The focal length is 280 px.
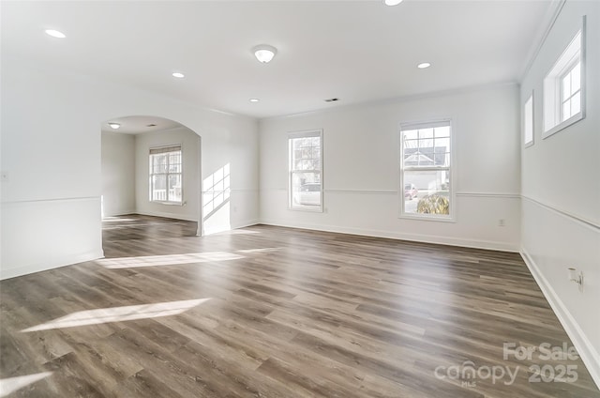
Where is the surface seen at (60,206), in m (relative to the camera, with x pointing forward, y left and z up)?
(3.68, 3.19, -0.11)

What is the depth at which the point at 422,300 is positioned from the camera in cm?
257

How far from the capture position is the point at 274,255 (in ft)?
13.6

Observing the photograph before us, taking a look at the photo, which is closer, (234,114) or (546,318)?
(546,318)

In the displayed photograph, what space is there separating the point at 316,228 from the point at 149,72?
4.25 meters

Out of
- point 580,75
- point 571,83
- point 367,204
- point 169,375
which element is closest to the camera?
point 169,375

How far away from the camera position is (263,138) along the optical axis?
6.96 m

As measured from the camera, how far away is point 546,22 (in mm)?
2592

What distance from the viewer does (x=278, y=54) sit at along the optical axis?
329 cm

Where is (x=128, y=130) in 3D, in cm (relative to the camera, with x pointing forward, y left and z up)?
(839, 520, 207)

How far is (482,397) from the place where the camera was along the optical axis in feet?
4.73

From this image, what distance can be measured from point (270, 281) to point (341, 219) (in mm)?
3133

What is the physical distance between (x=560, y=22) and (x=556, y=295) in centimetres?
233

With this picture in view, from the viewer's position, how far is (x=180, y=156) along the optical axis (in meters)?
8.13

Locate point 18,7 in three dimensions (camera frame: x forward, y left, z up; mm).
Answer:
(2361, 2412, 1641)

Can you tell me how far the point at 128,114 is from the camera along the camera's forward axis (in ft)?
14.4

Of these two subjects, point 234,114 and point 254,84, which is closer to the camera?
point 254,84

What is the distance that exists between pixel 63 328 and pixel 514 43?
511 cm

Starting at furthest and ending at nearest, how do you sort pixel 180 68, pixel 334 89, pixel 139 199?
pixel 139 199 → pixel 334 89 → pixel 180 68

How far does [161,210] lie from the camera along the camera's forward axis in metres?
8.56

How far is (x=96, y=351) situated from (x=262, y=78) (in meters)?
3.65

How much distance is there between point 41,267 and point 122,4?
328 cm
